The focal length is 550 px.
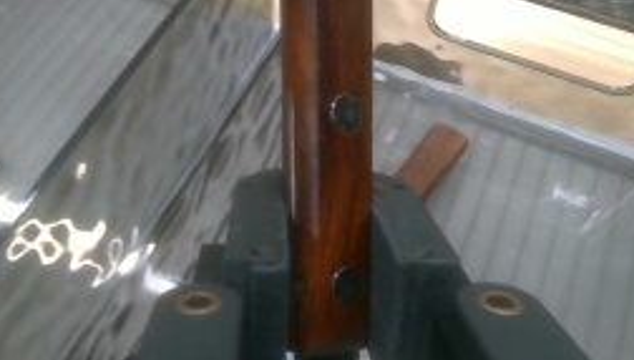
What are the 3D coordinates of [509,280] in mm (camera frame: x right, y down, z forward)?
(72, 38, 214)

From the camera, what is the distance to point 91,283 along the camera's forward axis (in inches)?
7.19

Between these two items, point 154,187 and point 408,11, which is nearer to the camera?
point 154,187

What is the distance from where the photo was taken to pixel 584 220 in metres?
0.23

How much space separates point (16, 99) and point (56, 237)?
122 mm

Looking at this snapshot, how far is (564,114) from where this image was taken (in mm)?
243

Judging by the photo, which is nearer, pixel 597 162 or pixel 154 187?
pixel 154 187

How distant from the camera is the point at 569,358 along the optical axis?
6.1 cm

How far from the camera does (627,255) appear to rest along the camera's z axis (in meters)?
0.22

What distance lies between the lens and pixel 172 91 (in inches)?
7.43

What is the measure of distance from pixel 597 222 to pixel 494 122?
0.193 feet

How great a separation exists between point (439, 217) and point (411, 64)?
0.08 m

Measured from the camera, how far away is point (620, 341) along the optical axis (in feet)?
0.68

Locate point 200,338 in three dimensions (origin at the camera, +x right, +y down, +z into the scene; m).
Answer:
(-0.013, 0.018, 0.061)

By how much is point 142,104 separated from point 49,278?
0.06 metres

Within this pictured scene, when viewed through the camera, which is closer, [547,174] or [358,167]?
[358,167]

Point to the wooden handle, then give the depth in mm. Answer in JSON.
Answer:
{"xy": [325, 104], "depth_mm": 83}

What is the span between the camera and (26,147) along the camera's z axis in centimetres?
22.8
